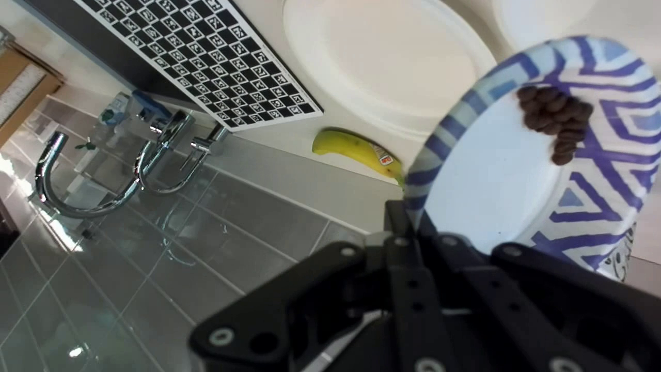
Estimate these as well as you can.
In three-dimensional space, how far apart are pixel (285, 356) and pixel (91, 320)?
47.1 inches
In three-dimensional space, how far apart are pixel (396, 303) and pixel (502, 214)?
4.7 inches
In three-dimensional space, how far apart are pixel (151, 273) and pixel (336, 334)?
39.7 inches
